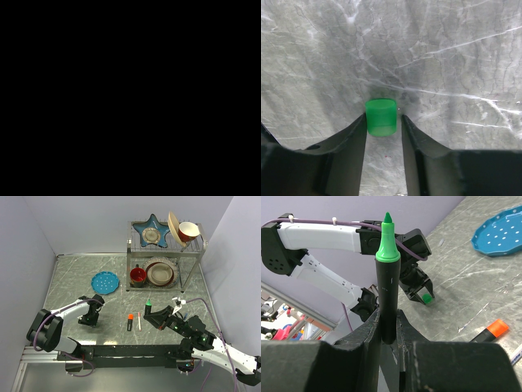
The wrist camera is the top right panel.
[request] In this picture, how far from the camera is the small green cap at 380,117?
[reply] That's 0.134 meters.
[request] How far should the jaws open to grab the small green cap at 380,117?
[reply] Just about 0.026 meters.
